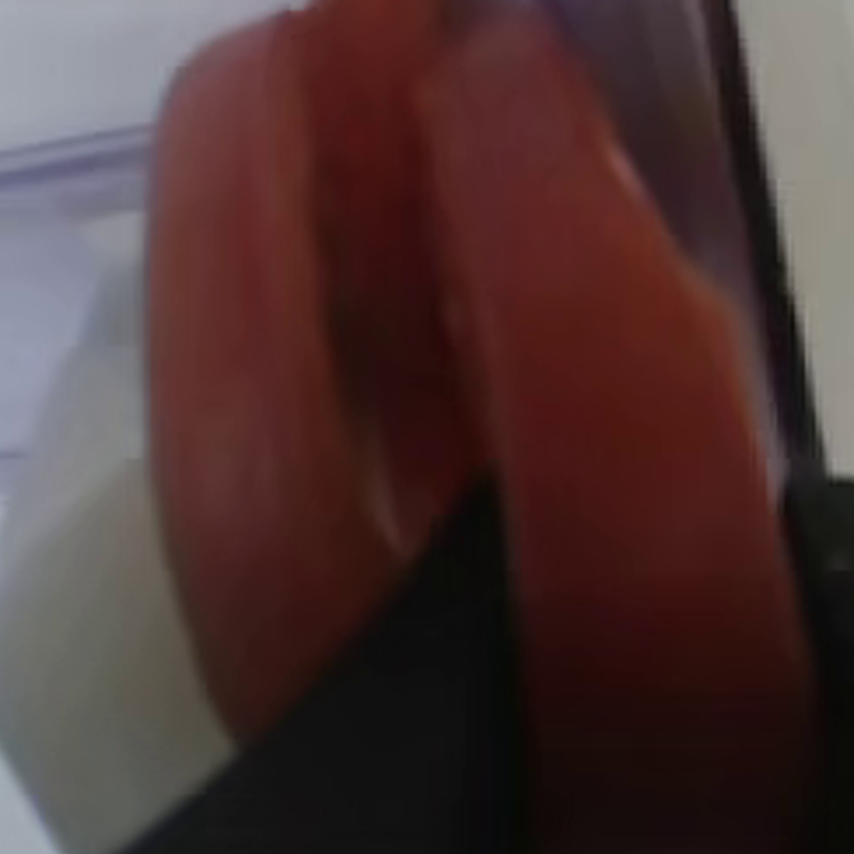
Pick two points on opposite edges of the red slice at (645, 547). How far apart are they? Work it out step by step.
Physical size: about 1.4 cm
Endpoints: (514, 564), (775, 531)
Size in pixels = sqrt((775 - 514)^2 + (564 - 531)^2) = 263 px
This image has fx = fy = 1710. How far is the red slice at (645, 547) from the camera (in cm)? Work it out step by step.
Depth = focal length * physical size / size in pixels = 1710 * 1.4 / 263 = 9.1 cm
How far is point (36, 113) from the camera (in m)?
0.14
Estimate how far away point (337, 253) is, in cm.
10.7
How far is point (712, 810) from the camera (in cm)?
9.3
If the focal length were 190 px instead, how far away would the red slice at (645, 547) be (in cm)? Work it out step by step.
Depth = focal length * physical size / size in pixels = 190 * 1.4 / 263 = 1.0 cm
